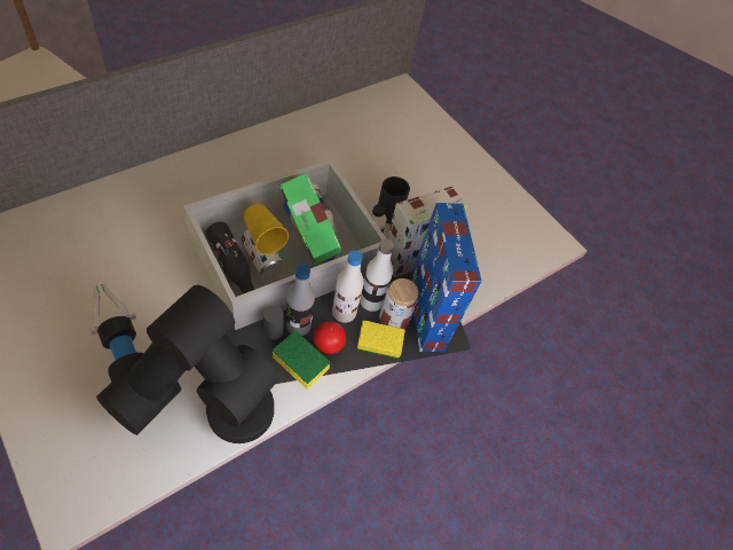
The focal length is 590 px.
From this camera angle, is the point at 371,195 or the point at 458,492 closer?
the point at 371,195

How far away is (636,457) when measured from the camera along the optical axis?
2085 mm

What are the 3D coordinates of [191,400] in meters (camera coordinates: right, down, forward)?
(-0.375, 0.269, 1.259)

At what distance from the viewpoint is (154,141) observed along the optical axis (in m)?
1.578

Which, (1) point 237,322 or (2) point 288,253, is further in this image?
(2) point 288,253

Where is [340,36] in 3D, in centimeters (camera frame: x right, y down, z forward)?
(-7.4, -68.3, 169.1)

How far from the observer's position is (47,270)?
54.60 inches

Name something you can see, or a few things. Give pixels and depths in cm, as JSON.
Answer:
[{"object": "cylinder", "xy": [273, 322], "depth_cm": 130.2}, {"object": "box", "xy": [444, 276], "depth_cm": 120.0}, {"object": "sponge", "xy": [300, 359], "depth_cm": 130.9}, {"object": "bottle", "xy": [377, 277], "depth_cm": 133.0}]

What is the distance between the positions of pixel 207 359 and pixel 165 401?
0.538ft

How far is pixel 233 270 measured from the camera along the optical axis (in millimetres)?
1392

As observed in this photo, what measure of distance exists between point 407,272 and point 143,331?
0.653 m

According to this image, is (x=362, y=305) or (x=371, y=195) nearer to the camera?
(x=362, y=305)

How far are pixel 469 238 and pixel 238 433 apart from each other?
61.5 centimetres

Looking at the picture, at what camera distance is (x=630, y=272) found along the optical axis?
2.558 metres

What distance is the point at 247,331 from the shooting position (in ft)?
4.490

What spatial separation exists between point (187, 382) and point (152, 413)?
0.516 ft

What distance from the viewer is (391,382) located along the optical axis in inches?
83.38

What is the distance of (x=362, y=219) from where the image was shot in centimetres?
147.9
